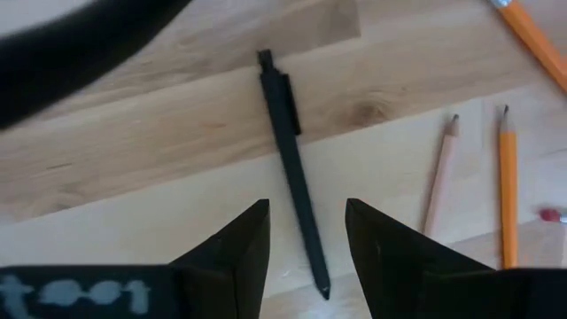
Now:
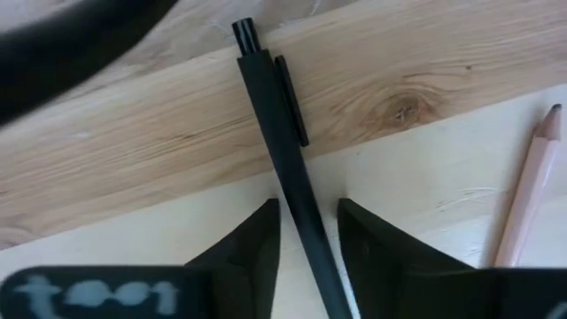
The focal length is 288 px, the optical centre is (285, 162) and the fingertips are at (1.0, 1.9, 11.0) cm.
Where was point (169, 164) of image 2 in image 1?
[201, 145]
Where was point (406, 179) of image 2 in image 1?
[366, 161]
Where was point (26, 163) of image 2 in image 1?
[89, 141]
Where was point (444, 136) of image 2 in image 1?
[390, 132]
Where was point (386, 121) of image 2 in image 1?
[353, 121]
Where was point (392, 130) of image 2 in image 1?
[357, 127]
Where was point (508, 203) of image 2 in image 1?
[432, 181]
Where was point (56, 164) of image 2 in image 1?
[113, 143]
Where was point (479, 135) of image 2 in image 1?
[412, 132]
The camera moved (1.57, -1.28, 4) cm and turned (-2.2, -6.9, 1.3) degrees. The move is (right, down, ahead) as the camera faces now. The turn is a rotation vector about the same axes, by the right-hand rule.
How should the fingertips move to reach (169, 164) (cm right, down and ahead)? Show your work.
In image 1: (201, 145)
Lens distortion: small
With the camera's turn undone = (201, 145) rotated by (2.2, 6.9, -1.3) degrees = (237, 136)
Shift in x = 237 - 169 = 68 px
Pixels from centre = 237 - 285 = -48 px
Depth = (focal length * move right - pixels from centre * move ahead) / shift = (288 * 1.57 - (-48) * 4) / 68 = (452.16 - (-192)) / 68 = 644.16 / 68 = 9.5 cm
Right of the camera = (x - centre x) * depth / focal length = (169 - 285) * 9.5 / 288 = -3.8 cm
Down from the camera = (y - centre y) * depth / focal length = (164 - 162) * 9.5 / 288 = 0.1 cm
Offset = (right, down, depth) - fingertips = (-3.8, 0.1, 9.5) - (1.0, 1.9, 11.0) = (-4.8, -1.8, -1.5) cm
Between the fingers? no
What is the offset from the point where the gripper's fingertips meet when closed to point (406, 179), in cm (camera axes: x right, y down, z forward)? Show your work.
In image 1: (366, 161)
Lens distortion: small
With the camera's turn undone = (366, 161) rotated by (2.2, 6.9, -1.3) degrees = (405, 147)
Shift in y = 147 - 179 = -32 px
Pixels from centre = 147 - 162 = -15 px
Depth = (focal length * move down - pixels from centre * move ahead) / shift = (288 * (-1.28) - (-15) * 4) / (-32) = (-368.64 - (-60)) / (-32) = -308.64 / (-32) = 9.6 cm
Right of the camera = (x - centre x) * depth / focal length = (406 - 285) * 9.6 / 288 = 4.0 cm
Down from the camera = (y - centre y) * depth / focal length = (179 - 162) * 9.6 / 288 = 0.6 cm
Offset = (right, down, depth) - fingertips = (4.0, 0.6, 9.6) - (1.0, 1.9, 11.0) = (3.0, -1.3, -1.4) cm
Between the fingers? maybe
